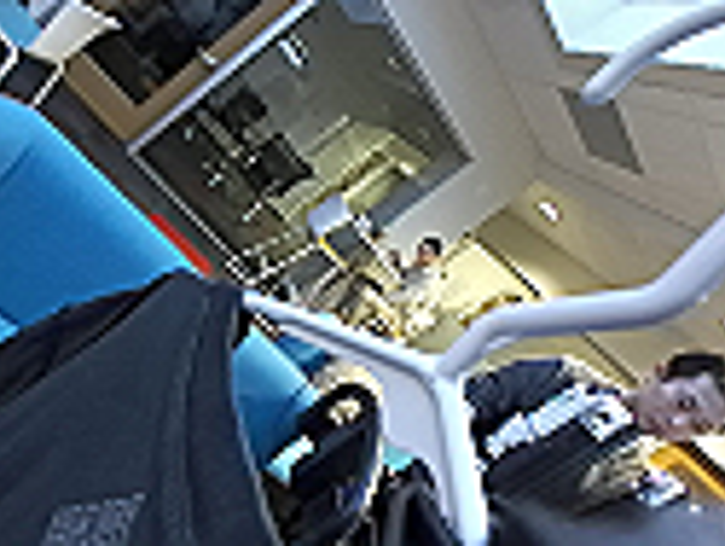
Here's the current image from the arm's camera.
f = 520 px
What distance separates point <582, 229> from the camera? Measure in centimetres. roughly 465.3 cm
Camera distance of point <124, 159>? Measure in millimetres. roughly 3474 mm
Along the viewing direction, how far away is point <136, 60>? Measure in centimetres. roughly 358.9 cm
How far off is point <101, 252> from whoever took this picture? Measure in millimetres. roughly 990 mm
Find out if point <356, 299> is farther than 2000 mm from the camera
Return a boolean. true
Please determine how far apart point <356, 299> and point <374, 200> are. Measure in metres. roughly 1.040 m
